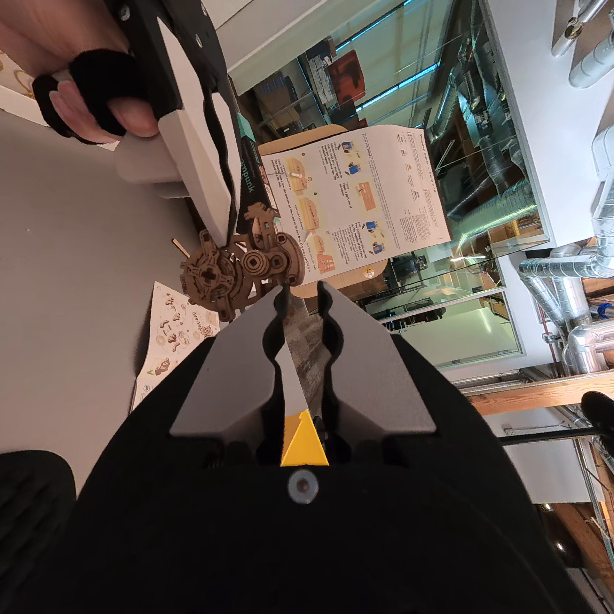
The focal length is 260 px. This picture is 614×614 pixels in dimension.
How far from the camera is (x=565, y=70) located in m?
2.059

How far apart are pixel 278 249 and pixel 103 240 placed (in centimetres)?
33.0

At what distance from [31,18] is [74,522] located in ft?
0.695

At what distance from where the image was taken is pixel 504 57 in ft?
7.074

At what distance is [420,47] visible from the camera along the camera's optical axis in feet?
12.736

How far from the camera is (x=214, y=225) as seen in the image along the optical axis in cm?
14.1

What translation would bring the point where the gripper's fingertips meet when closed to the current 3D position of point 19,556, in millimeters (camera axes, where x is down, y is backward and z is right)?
(205, -45, -219)

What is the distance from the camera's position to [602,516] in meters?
3.776

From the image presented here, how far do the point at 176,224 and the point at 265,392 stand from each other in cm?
49.8

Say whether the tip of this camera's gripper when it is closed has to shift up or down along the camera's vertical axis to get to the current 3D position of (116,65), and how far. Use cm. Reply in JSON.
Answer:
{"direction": "up", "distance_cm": 9.9}

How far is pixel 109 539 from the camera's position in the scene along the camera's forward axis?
44mm

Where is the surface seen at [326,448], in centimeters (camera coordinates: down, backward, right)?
(136.6, -249.2, 18.7)

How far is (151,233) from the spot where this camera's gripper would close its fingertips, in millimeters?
384

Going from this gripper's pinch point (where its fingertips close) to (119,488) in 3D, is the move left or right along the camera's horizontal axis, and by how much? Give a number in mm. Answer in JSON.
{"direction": "left", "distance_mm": 37}

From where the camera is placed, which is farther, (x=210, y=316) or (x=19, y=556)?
(x=210, y=316)

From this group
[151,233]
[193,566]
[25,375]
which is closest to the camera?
[193,566]

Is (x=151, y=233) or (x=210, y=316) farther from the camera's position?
(x=210, y=316)

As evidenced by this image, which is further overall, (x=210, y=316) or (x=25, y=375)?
(x=210, y=316)

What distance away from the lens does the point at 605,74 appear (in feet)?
6.172

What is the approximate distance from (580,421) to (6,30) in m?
4.443

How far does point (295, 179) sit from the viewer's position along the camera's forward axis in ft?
1.800

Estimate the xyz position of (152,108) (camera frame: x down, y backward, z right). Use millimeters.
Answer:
(-93, -120, -72)

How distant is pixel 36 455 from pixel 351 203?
0.585 m

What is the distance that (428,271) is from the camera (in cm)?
466.0

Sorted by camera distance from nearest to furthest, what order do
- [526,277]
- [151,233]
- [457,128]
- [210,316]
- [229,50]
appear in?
[151,233]
[210,316]
[229,50]
[526,277]
[457,128]

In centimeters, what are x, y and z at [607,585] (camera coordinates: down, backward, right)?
(447.3, -413.9, 482.2)
